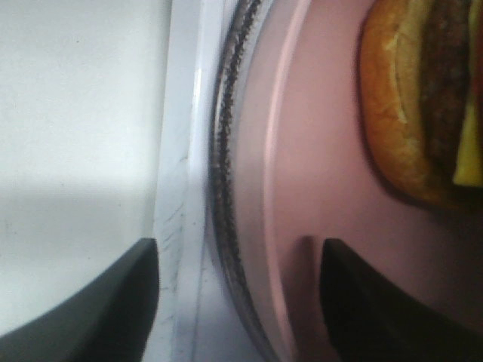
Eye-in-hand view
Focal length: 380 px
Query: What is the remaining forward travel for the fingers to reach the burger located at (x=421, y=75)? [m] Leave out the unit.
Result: 0.041
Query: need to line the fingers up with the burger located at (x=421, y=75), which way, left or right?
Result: right
